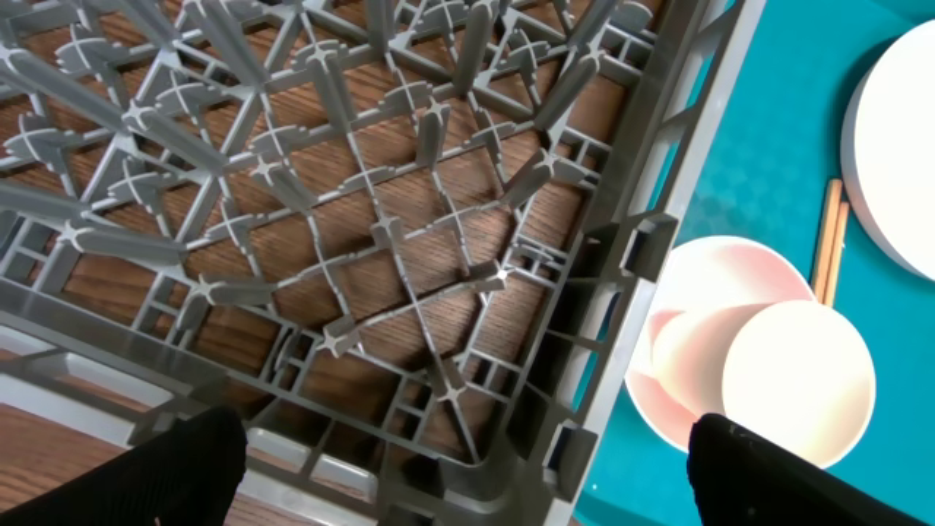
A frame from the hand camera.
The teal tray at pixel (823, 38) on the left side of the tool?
no
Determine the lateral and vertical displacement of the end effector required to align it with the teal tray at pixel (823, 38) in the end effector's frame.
244 mm to the right, then 70 mm up
